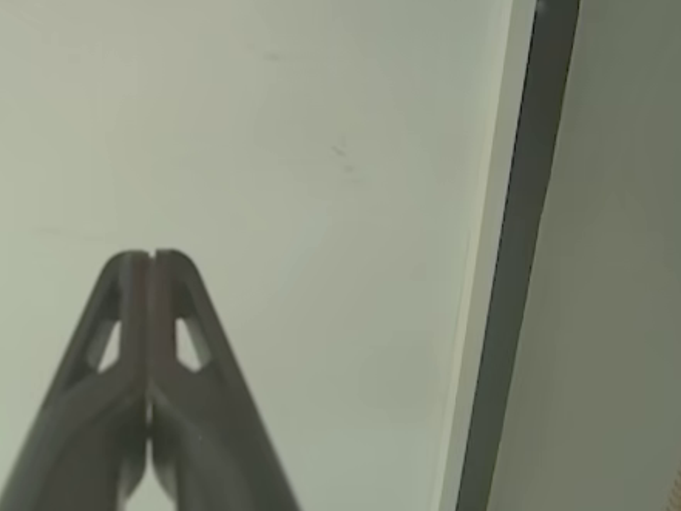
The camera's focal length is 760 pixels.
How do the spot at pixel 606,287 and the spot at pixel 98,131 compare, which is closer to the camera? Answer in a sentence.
Between the spot at pixel 98,131 and the spot at pixel 606,287, the nearer to the camera turns out to be the spot at pixel 98,131.
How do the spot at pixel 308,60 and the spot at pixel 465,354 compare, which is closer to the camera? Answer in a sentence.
Between the spot at pixel 465,354 and the spot at pixel 308,60, the nearer to the camera turns out to be the spot at pixel 308,60.
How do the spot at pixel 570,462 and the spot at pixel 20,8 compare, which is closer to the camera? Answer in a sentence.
Between the spot at pixel 20,8 and the spot at pixel 570,462, the nearer to the camera turns out to be the spot at pixel 20,8.
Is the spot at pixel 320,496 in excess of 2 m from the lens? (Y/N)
N
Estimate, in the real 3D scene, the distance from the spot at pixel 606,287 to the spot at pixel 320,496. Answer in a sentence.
The vector from the spot at pixel 606,287 to the spot at pixel 320,496 has a length of 0.379 m.
